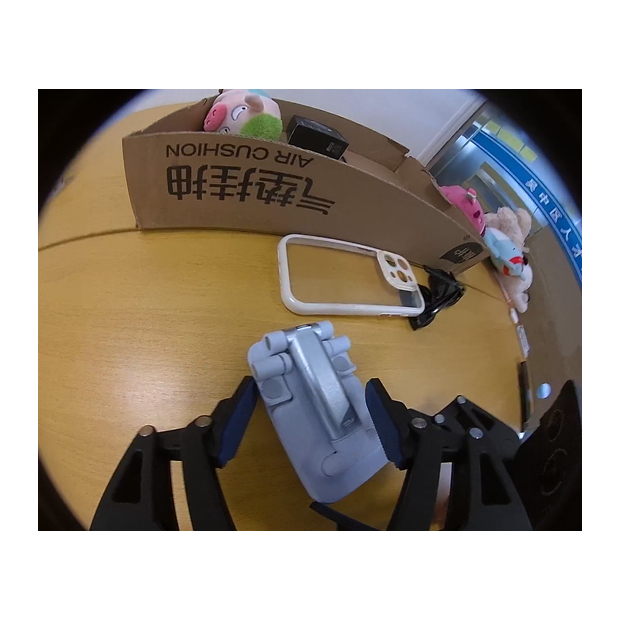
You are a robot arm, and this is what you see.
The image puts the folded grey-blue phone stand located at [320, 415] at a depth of 10.0 centimetres.
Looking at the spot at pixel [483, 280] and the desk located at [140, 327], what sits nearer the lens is the desk located at [140, 327].
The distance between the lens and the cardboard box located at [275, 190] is 12.5 centimetres.
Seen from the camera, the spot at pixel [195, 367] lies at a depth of 11.3 centimetres.
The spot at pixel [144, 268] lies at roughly 11.8 centimetres from the camera.
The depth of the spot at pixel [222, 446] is 6.4 centimetres.
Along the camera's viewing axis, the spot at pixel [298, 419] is 10.1 centimetres out.
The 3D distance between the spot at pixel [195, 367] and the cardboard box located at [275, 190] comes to 13.0 centimetres.
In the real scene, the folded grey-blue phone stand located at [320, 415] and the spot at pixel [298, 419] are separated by 1.2 centimetres, point to point.
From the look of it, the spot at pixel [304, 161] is 10.4 centimetres from the camera.
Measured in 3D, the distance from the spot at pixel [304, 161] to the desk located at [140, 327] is 15.3 centimetres.
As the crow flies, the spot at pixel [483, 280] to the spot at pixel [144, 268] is 61.5 centimetres.
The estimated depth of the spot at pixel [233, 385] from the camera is 11.8 centimetres.
